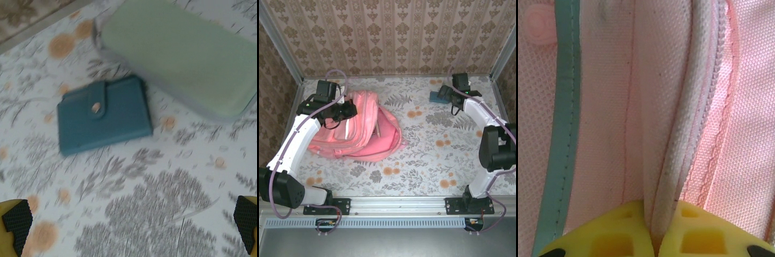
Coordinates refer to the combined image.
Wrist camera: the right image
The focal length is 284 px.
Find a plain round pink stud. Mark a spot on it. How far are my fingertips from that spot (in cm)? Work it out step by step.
Where the fingertips would meet: pixel (656, 215), depth ~ 9.4 cm
Plain round pink stud: pixel (538, 24), depth ~ 9.5 cm
Ahead = object depth - fingertip depth = 9.5 - 9.4 = 0.1 cm
Right of the fingertips ~ -4.0 cm
Down from the fingertips ~ -6.4 cm
Total distance = sqrt(ahead**2 + right**2 + down**2) = sqrt(0.1**2 + (-4.0)**2 + (-6.4)**2) = 7.5 cm
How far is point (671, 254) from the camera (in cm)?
6.0
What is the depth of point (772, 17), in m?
0.102
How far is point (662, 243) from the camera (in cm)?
6.5
